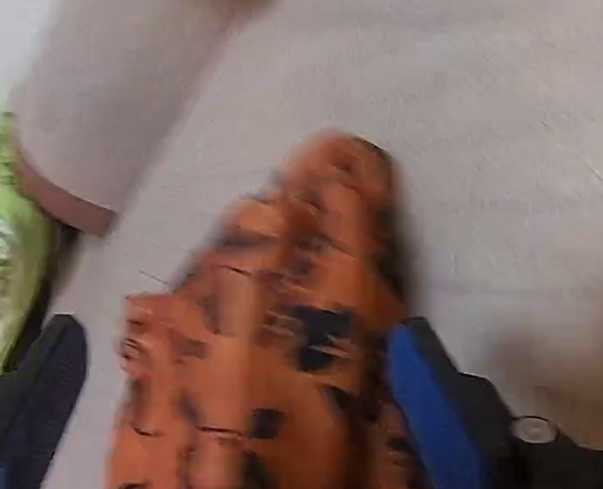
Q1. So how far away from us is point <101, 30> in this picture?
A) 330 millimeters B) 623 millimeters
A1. B

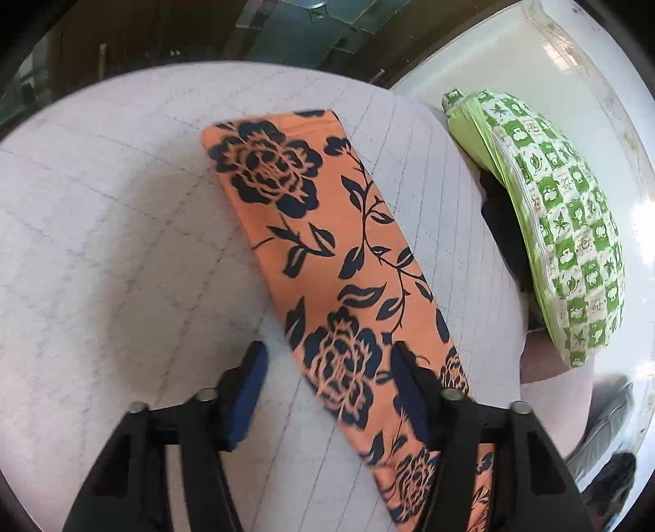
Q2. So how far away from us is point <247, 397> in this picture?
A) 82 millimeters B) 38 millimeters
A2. A

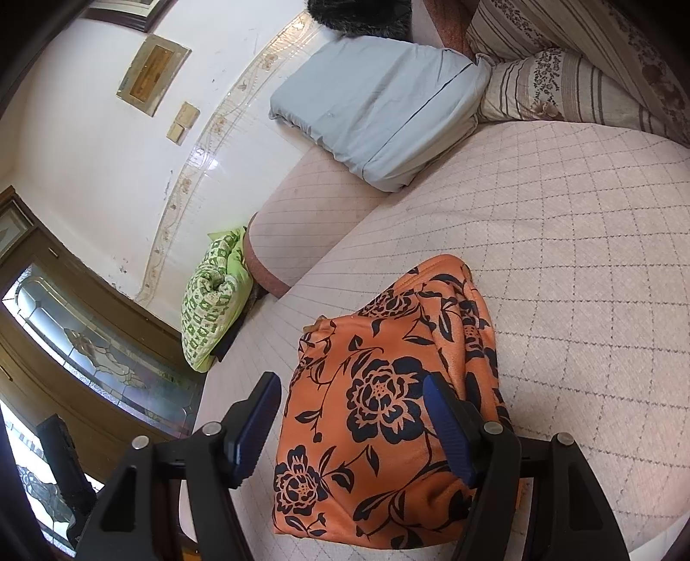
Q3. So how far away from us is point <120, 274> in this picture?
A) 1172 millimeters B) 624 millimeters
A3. A

